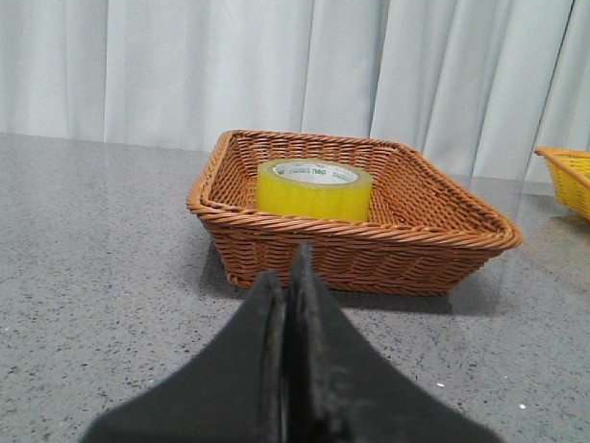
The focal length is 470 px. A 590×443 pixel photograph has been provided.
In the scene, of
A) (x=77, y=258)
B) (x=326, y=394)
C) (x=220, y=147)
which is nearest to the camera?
(x=326, y=394)

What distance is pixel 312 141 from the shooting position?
2.028 feet

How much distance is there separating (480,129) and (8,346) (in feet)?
2.48

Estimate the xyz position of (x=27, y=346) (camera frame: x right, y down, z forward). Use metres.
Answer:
(-0.150, 0.070, 0.270)

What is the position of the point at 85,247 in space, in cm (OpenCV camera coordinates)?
(-17.5, 2.1, 39.6)

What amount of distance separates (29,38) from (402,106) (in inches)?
23.05

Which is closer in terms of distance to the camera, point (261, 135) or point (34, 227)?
point (34, 227)

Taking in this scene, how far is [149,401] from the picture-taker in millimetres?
65

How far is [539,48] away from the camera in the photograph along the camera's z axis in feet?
2.46

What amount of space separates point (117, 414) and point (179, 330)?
0.25 m

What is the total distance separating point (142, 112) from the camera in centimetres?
75.1

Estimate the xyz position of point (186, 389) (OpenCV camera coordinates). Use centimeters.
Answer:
(-1.5, 2.4, 6.9)

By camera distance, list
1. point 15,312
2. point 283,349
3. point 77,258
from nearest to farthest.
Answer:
point 283,349 → point 15,312 → point 77,258

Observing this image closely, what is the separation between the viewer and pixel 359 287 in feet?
1.19

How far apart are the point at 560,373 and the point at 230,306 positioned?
8.46 inches

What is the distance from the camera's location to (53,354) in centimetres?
26.6

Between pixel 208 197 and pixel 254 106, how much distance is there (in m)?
0.45

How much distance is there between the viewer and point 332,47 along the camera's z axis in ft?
2.38

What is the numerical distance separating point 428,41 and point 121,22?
47.3cm

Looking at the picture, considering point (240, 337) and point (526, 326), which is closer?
point (240, 337)

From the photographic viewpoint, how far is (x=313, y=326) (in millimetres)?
89

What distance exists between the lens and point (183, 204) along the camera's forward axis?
526 mm

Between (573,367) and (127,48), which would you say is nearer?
(573,367)
